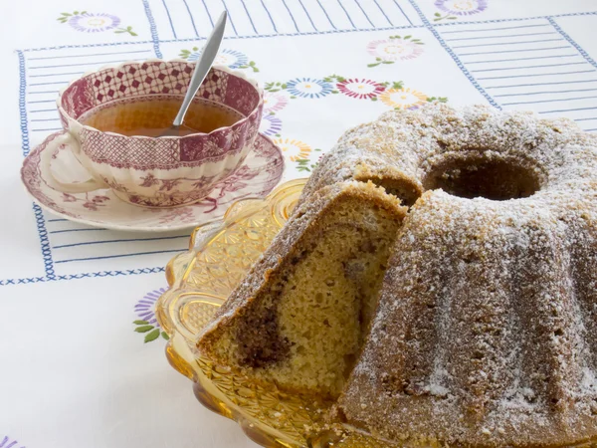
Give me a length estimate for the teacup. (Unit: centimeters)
Roughly 11.5cm.

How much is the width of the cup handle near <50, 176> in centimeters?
Roughly 3.1cm.

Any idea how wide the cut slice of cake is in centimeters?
Roughly 5.7cm.

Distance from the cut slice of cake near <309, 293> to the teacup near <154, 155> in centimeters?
Roughly 12.9cm.

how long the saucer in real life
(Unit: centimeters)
Roughly 13.0cm.

